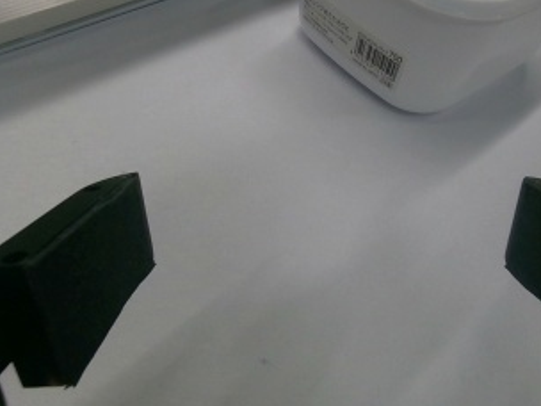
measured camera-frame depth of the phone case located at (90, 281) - not in the image
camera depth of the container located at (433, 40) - 15 centimeters
